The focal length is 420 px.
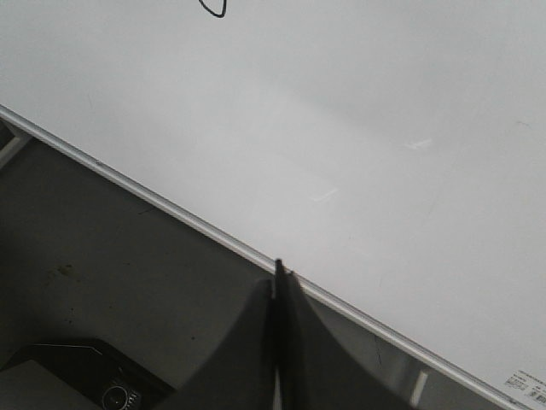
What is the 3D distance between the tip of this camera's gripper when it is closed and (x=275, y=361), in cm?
2.8

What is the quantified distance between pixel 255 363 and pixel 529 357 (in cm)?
42.1

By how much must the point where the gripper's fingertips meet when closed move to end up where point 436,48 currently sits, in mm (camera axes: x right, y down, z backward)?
(119, -140, -195)

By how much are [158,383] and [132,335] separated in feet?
0.493

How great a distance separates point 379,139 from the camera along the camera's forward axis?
1.181 ft

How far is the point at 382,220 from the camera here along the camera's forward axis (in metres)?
0.395

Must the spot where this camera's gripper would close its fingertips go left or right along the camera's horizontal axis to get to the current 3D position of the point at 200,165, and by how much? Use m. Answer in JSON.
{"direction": "left", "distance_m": 0.078}

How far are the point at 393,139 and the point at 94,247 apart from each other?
1.036 m

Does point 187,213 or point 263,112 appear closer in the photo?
point 263,112

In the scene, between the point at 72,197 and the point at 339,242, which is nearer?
the point at 339,242

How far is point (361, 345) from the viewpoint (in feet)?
3.628

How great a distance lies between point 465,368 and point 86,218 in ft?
3.519

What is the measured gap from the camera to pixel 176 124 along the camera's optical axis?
44.2 centimetres

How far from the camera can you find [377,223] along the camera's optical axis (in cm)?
39.8

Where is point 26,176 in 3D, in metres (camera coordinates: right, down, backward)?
(-0.722, -0.056, -1.253)

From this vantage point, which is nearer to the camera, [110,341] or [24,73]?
[24,73]

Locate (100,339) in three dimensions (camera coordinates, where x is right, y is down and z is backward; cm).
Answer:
(-43.3, 36.6, -107.7)

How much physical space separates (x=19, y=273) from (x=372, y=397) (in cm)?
129.5

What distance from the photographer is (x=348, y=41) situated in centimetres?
33.5

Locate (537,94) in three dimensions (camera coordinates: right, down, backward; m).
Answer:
(0.189, -0.071, -0.299)

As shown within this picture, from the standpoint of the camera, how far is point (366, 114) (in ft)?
1.164

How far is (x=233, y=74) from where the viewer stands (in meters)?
0.390

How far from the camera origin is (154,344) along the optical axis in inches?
42.62

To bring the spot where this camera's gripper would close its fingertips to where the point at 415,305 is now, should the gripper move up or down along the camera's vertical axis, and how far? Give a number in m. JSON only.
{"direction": "down", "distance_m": 0.078}

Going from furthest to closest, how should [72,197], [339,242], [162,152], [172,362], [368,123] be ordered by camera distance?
1. [72,197]
2. [172,362]
3. [162,152]
4. [339,242]
5. [368,123]

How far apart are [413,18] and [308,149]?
0.455 feet

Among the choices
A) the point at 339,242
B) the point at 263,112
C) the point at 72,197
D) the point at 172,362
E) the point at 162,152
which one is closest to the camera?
the point at 263,112
